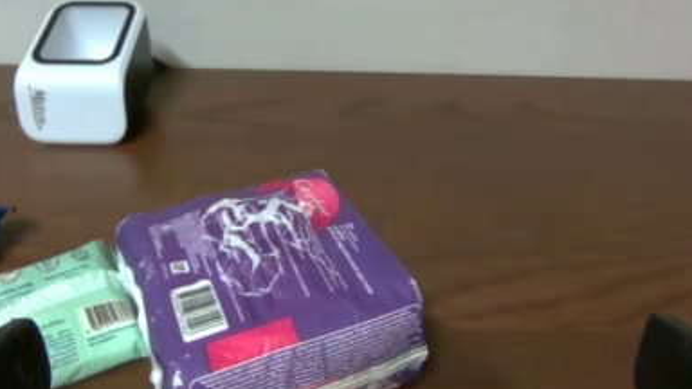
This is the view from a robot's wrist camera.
After swapping the positions of the purple pack and the packet seen at (63,290) in an editor, which side of the purple pack is the packet seen at (63,290) on, right or left? Answer: right
Gripper yanks the packet seen at (63,290) sideways, camera view: which way does it go, left or right? Answer: right
